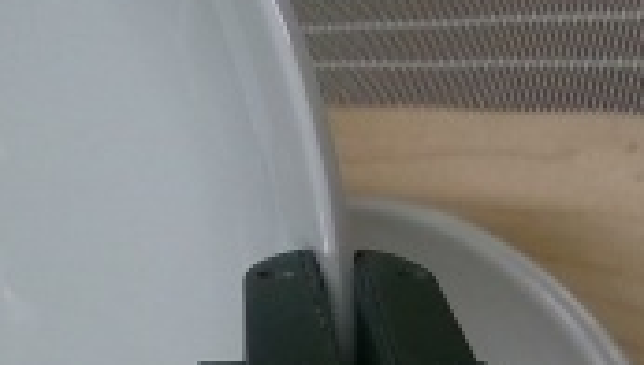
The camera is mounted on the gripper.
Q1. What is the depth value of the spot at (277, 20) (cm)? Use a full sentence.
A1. In this image, the depth of the spot at (277, 20) is roughly 9.4 centimeters.

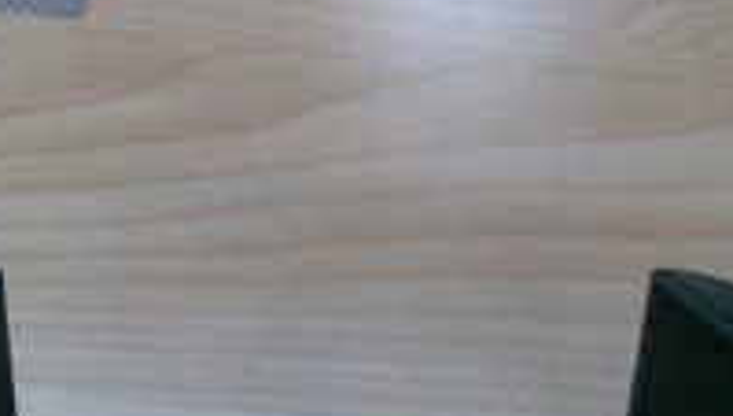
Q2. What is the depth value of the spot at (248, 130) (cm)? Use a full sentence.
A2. In this image, the depth of the spot at (248, 130) is roughly 16.9 centimeters.

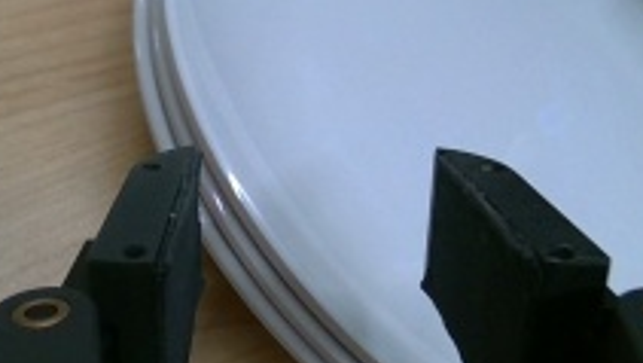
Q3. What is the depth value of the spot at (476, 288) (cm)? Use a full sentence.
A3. In this image, the depth of the spot at (476, 288) is roughly 8.6 centimeters.

